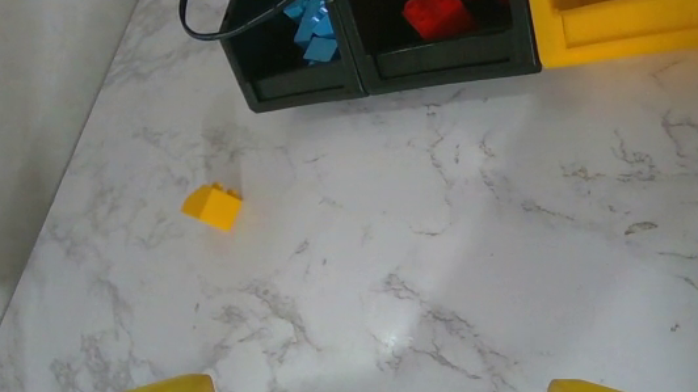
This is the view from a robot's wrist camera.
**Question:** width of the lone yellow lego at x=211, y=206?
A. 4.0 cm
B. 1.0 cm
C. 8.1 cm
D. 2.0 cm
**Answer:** A

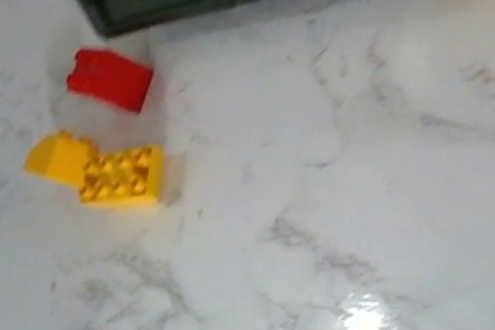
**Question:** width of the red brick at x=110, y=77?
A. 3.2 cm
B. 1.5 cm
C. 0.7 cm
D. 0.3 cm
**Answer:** A

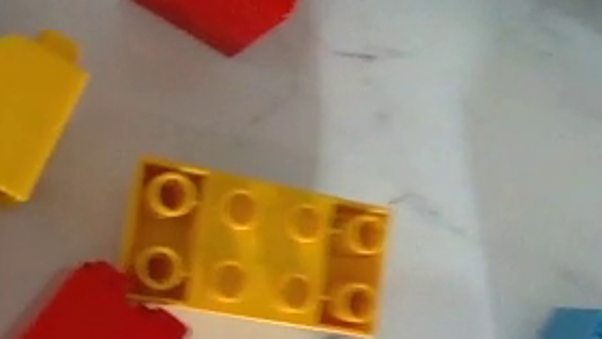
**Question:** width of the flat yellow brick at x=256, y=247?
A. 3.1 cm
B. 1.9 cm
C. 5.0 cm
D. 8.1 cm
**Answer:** A

